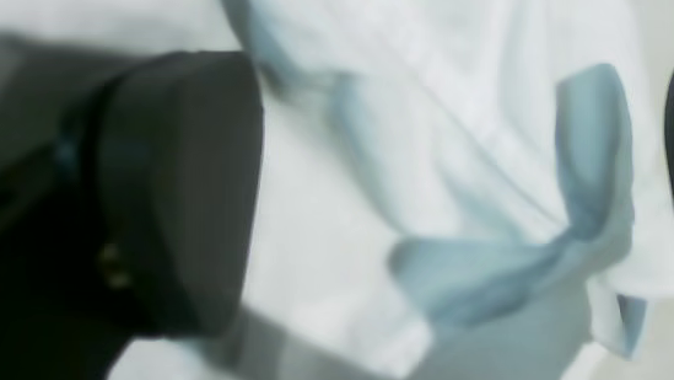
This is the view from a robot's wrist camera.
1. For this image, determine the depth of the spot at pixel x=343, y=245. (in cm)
Looks like 14 cm.
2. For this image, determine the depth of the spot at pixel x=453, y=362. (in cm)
Looks like 15 cm.
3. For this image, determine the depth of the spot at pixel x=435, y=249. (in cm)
Looks like 14 cm.
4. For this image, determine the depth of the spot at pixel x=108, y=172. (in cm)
Looks like 7 cm.
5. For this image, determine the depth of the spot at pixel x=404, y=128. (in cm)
Looks like 14 cm.
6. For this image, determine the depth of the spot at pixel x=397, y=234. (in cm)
Looks like 14 cm.
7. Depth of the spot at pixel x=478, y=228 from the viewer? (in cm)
That's 14 cm.
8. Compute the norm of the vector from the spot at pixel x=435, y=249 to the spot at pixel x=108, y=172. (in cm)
Estimated: 8 cm.
